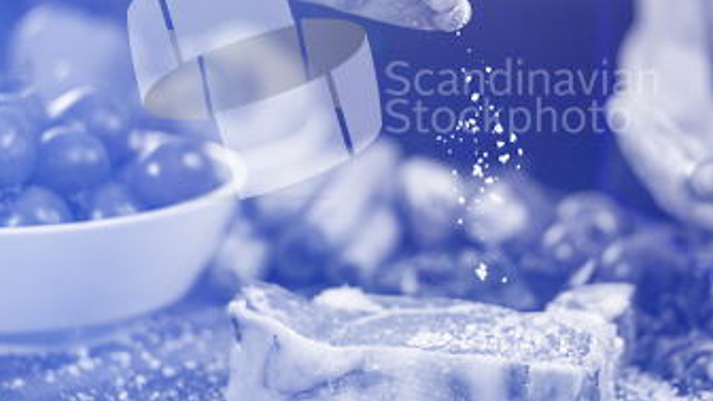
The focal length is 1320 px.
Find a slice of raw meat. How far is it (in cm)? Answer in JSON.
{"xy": [421, 370], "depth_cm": 50.6}
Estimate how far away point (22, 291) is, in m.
0.54
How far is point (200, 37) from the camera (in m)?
0.55
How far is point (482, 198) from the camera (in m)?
0.61
